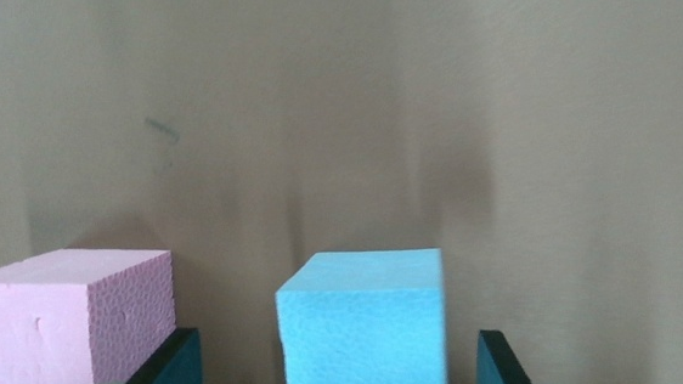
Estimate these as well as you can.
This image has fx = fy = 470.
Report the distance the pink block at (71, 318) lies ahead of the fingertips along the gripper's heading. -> 1.7cm
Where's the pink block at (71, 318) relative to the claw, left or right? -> left
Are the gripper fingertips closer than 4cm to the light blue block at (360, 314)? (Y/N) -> Y
